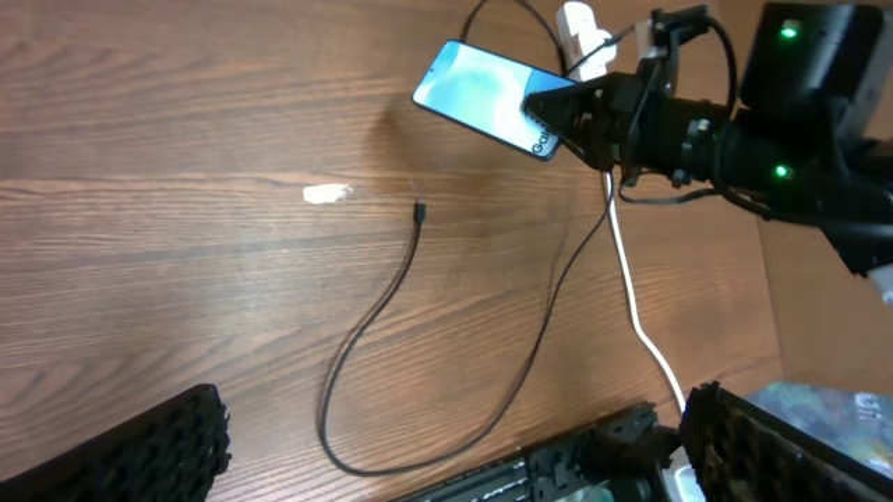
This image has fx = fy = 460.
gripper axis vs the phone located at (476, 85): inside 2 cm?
No

